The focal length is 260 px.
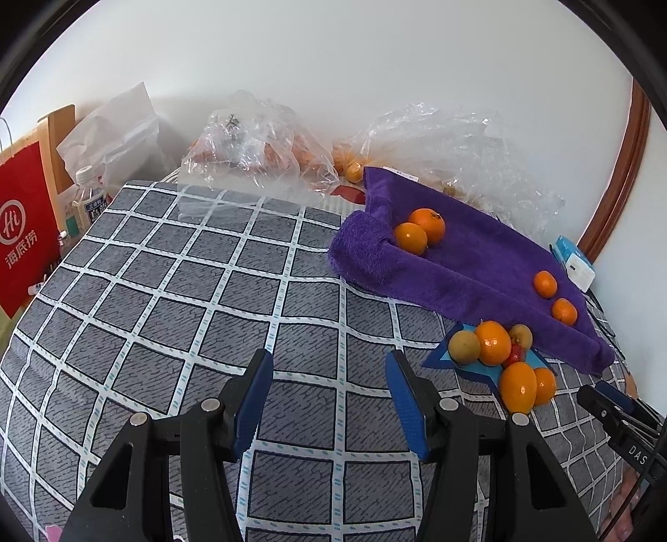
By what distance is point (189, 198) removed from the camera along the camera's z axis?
21.6cm

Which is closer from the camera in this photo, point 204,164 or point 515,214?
point 204,164

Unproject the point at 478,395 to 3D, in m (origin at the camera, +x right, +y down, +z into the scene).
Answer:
(0.106, 0.075, 0.148)

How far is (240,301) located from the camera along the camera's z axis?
0.530 feet

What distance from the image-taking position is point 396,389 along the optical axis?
9.6cm

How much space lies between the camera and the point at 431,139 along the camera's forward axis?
0.352 metres

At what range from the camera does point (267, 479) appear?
0.298 ft

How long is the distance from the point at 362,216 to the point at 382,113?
0.317 metres

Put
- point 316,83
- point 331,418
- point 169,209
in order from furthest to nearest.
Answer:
1. point 316,83
2. point 169,209
3. point 331,418

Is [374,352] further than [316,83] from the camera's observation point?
No

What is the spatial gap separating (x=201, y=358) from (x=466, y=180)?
1.507 feet

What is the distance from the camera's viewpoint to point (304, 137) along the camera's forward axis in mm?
294

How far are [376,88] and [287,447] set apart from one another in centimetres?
49.0

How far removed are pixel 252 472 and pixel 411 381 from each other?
0.082m

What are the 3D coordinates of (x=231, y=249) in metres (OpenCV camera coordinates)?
(-0.078, -0.032, 0.193)

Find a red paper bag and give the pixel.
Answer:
(25, 225)

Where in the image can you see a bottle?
(90,200)

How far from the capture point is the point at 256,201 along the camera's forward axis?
0.772 ft

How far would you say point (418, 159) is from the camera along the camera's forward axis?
36.6 centimetres
